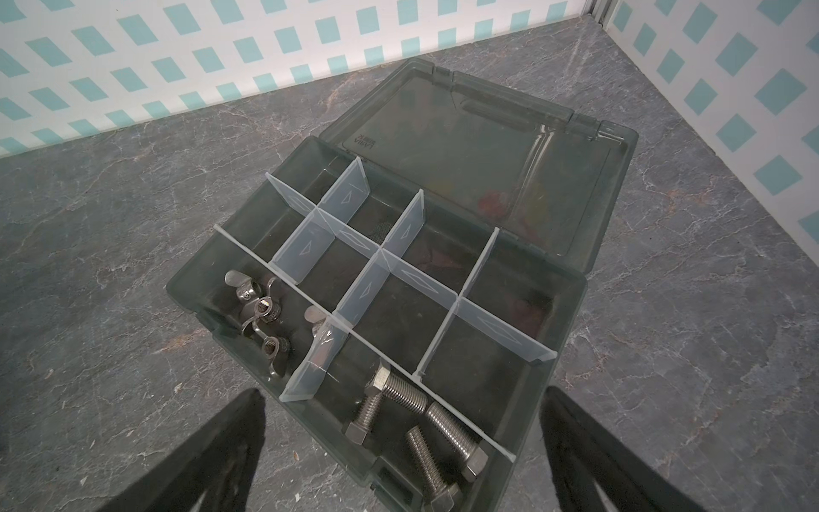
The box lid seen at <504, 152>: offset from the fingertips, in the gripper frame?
right by 123 mm, then up by 28 mm, then forward by 282 mm
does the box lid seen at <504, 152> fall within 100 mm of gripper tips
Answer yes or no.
no
